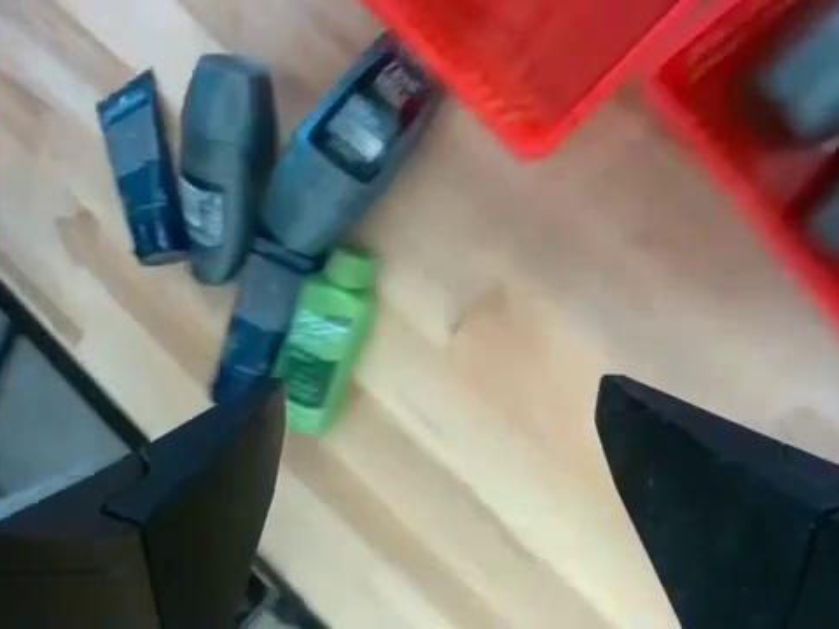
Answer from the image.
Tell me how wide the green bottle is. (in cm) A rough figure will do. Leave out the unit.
4
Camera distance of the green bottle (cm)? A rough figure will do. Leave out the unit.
27
